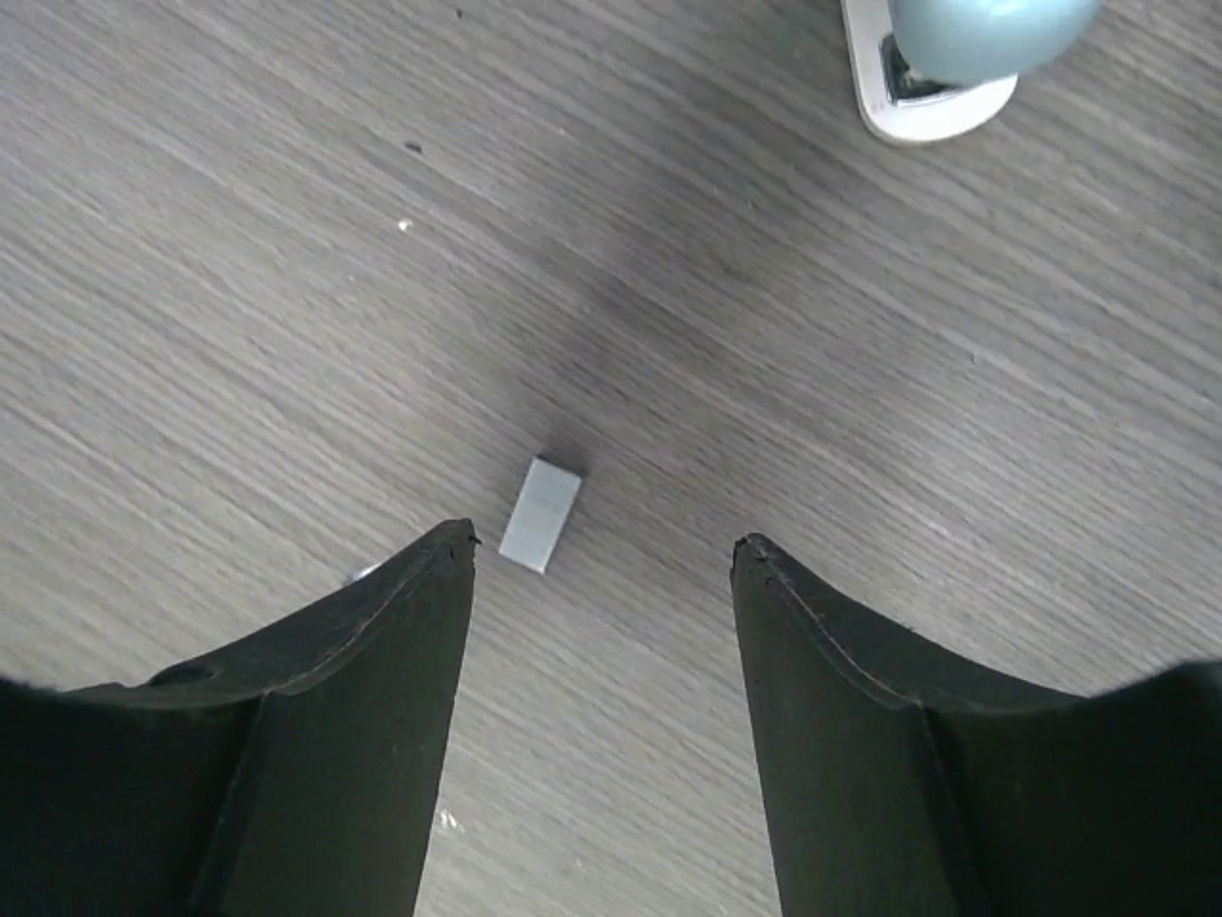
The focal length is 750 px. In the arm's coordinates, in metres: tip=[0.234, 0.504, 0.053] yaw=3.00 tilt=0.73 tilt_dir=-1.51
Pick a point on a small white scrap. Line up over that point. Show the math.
Small white scrap: at (548, 491)
Where the gripper would land: (624, 513)
Error right in the picture ~ -0.017 m
Error up in the picture ~ 0.006 m
Picture right, in the arm's axes = (cos(yaw), sin(yaw)) = (cos(3.00), sin(3.00)) = (-0.990, 0.141)
Picture up, in the arm's axes = (-sin(yaw), cos(yaw)) = (-0.141, -0.990)
Move = error right * picture right + error up * picture up = -0.017 * (-0.990, 0.141) + 0.006 * (-0.141, -0.990) = (0.016, -0.008) m
Target = tip + move = (0.234, 0.504) + (0.016, -0.008) = (0.250, 0.496) m
Length of the move = sqrt(0.016**2 + (-0.008)**2) = 0.018 m
Already lined up (within 0.02 m)? 0.018 < 0.02, so yes
